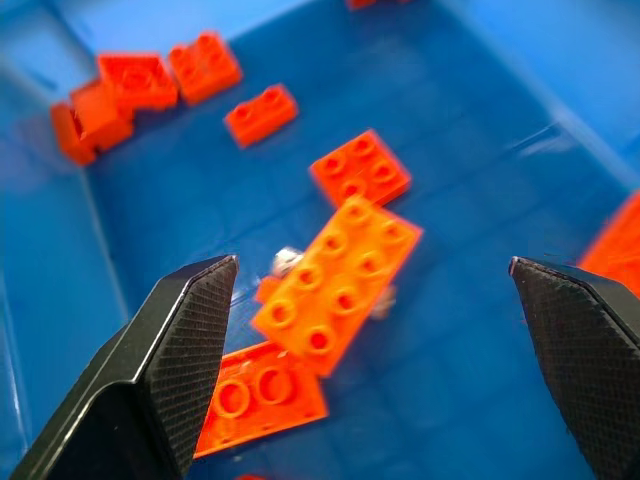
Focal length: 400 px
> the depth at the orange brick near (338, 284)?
Maybe 0.145 m.
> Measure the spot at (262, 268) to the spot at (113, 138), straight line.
Just about 0.113 m.
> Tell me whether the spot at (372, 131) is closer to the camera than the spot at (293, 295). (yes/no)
No.
